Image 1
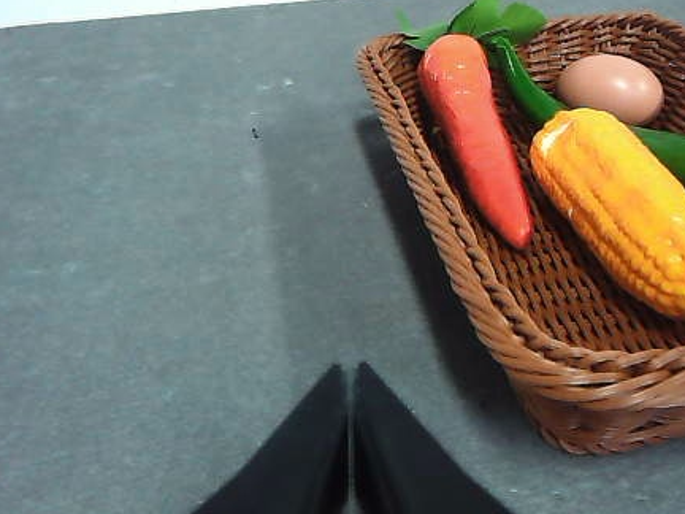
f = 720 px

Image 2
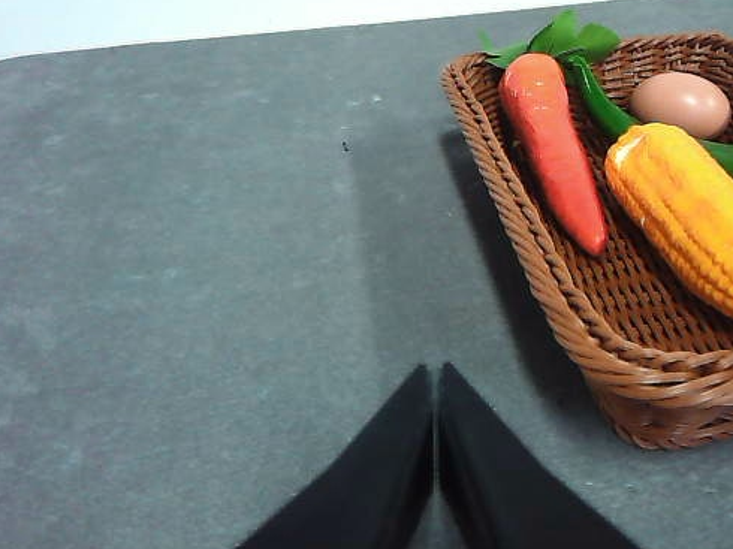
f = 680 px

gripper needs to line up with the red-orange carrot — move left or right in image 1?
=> right
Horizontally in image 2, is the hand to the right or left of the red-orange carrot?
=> left
